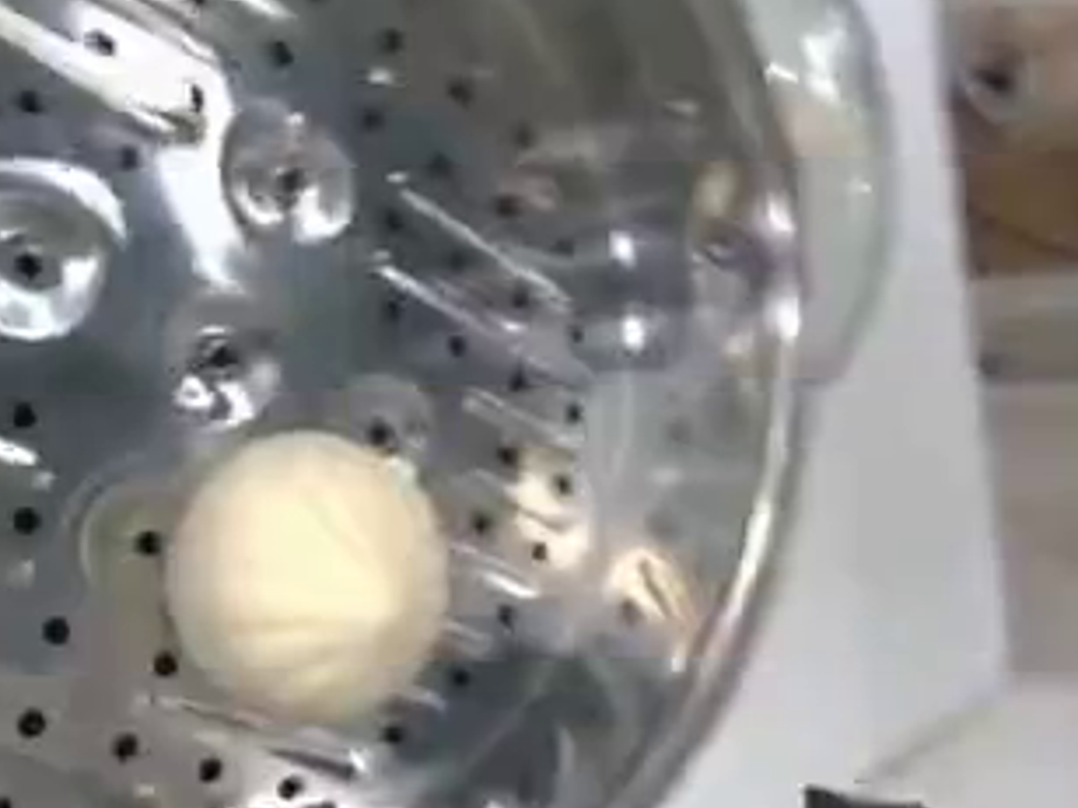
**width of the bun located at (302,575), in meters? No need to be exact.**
about 0.07 meters

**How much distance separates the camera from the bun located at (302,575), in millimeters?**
about 271 millimeters

